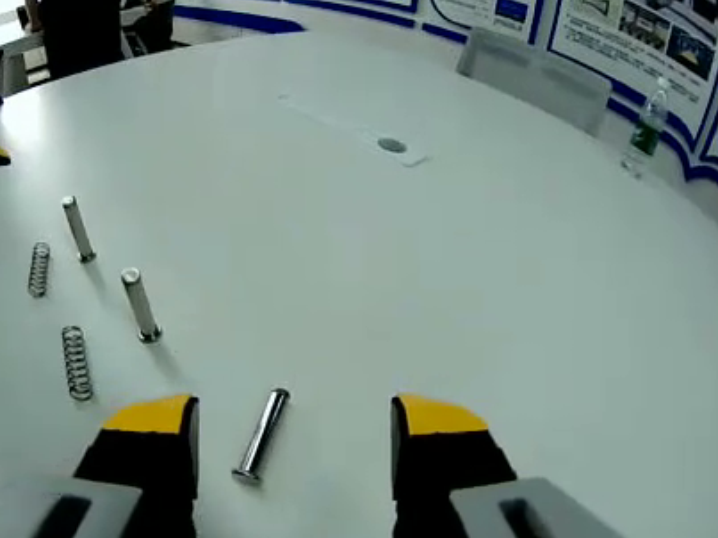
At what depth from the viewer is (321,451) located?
0.194m

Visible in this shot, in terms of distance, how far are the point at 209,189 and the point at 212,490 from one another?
10.93 inches

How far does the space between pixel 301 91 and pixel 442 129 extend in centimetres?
24.6

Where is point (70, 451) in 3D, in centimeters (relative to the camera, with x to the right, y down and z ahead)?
(-15.5, 11.2, 14.8)

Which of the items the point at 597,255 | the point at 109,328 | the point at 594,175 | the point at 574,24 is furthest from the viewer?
the point at 574,24

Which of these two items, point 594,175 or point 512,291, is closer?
point 512,291

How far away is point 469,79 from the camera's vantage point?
0.890 metres

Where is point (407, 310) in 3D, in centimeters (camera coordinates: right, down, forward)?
(3.6, 3.2, 28.0)

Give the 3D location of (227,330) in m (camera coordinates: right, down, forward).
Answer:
(-0.086, 0.043, 0.237)

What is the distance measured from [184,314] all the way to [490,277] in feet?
0.832

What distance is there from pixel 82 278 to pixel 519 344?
0.343 metres

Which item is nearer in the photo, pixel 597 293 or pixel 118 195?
pixel 118 195

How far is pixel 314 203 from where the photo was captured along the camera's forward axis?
0.356 metres

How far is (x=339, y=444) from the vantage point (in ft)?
0.652

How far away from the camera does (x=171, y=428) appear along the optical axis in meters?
0.083

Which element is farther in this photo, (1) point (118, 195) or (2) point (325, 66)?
(2) point (325, 66)

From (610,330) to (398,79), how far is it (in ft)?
2.170

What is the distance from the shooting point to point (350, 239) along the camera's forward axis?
1.071 feet

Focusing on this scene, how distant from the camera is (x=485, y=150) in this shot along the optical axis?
53.1 cm

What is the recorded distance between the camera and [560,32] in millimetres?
1429

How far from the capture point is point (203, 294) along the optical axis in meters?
0.253

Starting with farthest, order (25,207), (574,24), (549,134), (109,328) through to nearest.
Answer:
(574,24) > (549,134) > (25,207) > (109,328)

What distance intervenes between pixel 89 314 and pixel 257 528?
18.2 cm
